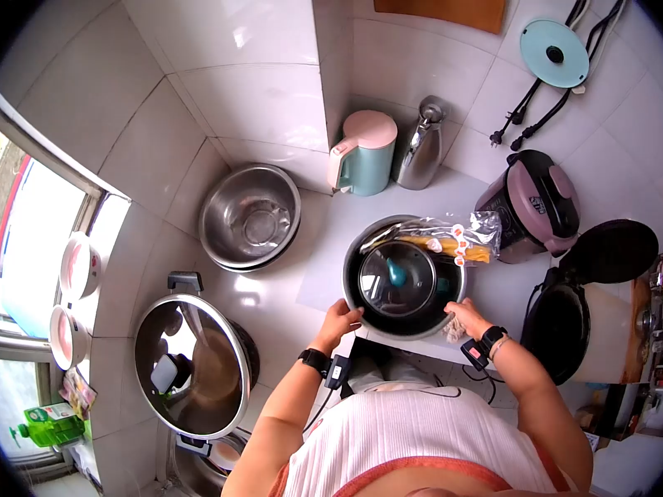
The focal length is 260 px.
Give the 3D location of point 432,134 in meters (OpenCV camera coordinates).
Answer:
(0.244, -0.280, 0.542)

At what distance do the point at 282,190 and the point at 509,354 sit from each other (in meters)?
0.739

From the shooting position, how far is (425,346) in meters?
0.653

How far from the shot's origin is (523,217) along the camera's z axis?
0.439 m

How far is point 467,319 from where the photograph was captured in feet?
1.585

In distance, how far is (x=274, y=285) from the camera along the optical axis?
30.04 inches

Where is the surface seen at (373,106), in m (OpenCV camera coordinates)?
(0.103, -0.361, 0.567)

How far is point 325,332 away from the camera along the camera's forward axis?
48.5 centimetres

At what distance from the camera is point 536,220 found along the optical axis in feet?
1.369

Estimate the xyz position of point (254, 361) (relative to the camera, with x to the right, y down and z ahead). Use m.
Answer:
(-0.209, 0.300, 0.614)

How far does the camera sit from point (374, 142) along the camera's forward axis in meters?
0.545

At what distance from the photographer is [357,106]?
576 mm

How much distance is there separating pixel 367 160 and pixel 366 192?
0.154 metres

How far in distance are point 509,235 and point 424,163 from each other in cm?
29.5

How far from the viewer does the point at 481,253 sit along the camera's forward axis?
1.621 ft
